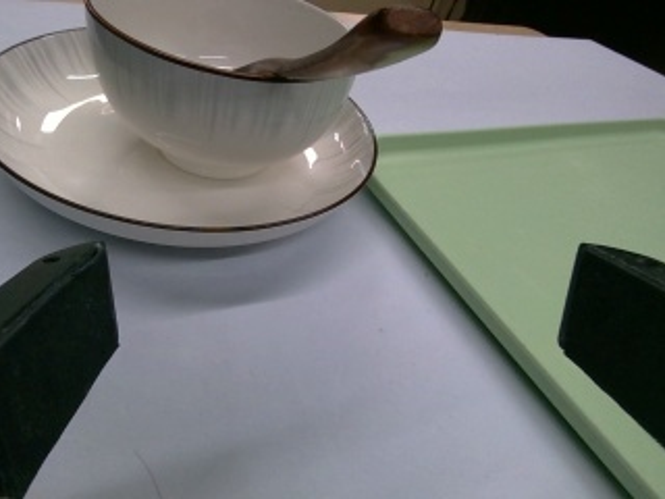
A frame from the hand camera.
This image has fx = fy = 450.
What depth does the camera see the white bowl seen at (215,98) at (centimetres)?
15.4 centimetres.
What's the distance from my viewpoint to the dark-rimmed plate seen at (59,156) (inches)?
7.7 inches.
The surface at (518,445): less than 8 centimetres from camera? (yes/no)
No.
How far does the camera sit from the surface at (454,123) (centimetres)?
35.4 centimetres.
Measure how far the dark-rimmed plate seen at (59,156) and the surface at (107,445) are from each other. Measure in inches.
5.3 inches.
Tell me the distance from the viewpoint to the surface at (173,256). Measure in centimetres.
18.4 centimetres.
